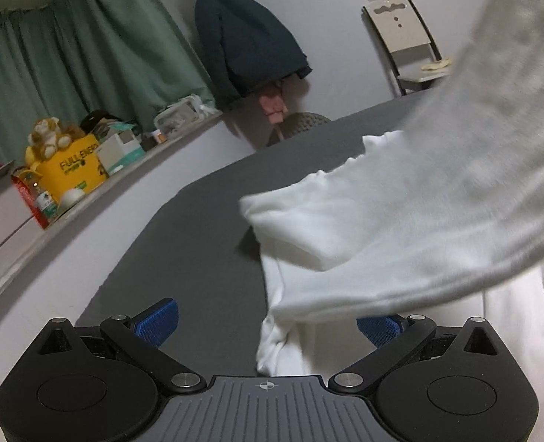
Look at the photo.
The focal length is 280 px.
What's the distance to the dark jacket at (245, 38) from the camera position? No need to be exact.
Approximately 47 inches.
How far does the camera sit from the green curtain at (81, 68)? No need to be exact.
Depth: 47 inches.
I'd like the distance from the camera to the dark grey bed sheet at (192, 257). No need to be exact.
It's roughly 15 inches from the lens.
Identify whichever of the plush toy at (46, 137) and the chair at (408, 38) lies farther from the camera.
The chair is the more distant one.
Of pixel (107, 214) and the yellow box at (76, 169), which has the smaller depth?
The closer one is pixel (107, 214).
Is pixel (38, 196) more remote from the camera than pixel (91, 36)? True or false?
false
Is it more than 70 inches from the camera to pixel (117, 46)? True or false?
false
